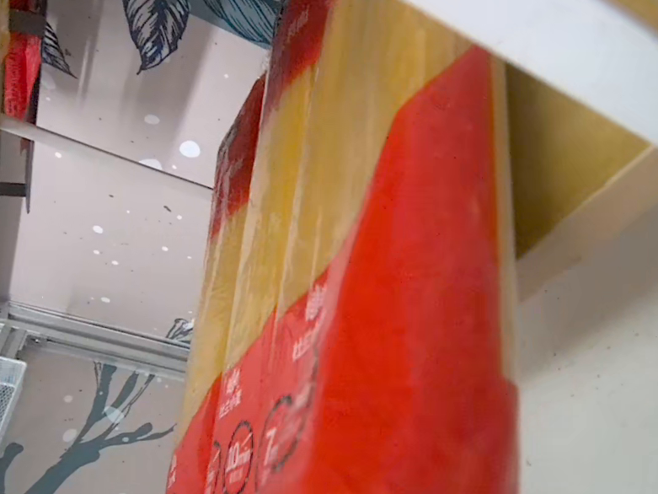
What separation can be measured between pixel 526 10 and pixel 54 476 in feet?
2.931

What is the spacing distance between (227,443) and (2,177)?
0.418m

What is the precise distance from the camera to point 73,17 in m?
0.548

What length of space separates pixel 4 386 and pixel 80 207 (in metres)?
0.248

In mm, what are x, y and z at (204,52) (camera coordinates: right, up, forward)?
(-122, 180, 568)

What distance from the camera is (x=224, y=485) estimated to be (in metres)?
0.170

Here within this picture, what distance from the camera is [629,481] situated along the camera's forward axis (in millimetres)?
252

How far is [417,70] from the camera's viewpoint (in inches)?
4.18

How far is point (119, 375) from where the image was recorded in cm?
90.9

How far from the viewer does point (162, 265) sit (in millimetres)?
804

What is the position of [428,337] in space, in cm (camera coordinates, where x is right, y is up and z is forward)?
(1.4, -1.2, 7.7)

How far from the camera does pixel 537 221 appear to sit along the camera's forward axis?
0.367 feet

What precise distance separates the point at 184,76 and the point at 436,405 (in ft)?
1.870

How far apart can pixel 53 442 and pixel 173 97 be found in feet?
1.686

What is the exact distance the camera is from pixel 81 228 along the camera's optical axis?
75.7 centimetres

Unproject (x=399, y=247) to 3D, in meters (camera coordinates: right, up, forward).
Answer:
(0.011, 0.000, 0.086)

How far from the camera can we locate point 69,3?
53.9cm
